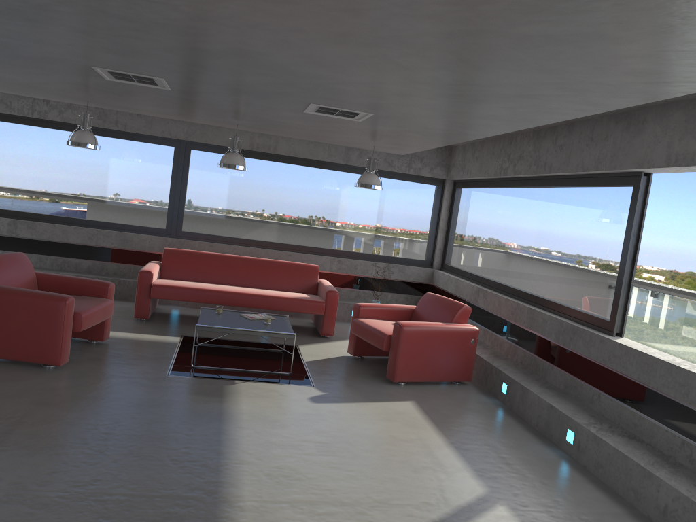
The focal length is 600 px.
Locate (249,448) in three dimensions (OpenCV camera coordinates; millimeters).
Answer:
(-709, 1343, 4323)

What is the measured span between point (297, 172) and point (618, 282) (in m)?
5.47

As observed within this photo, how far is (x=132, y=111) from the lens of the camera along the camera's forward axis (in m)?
7.73

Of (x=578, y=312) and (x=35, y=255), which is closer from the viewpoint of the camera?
(x=578, y=312)

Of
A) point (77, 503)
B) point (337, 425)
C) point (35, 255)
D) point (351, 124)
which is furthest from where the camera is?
point (35, 255)

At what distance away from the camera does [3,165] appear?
28.8 feet

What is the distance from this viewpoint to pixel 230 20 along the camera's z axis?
9.83ft

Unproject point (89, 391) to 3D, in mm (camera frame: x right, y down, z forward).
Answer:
(-2153, 1083, 5017)

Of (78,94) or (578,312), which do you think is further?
(78,94)

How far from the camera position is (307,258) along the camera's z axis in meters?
9.61

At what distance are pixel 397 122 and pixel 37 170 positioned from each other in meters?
6.01

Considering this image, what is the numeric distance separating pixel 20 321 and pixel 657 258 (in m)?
19.0

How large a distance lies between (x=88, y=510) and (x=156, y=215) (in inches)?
257

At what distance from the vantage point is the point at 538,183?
716 cm

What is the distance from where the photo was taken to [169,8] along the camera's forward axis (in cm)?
293

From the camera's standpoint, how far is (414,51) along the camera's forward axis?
310 cm

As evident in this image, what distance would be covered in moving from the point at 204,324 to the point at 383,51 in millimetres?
3806

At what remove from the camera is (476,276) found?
28.3 feet

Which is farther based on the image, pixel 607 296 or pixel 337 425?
pixel 607 296

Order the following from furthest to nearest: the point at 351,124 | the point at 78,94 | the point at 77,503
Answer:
1. the point at 78,94
2. the point at 351,124
3. the point at 77,503

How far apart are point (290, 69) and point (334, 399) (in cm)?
308

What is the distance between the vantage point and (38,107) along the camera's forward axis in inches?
340

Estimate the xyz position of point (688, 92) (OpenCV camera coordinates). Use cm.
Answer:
(179, -89, 316)
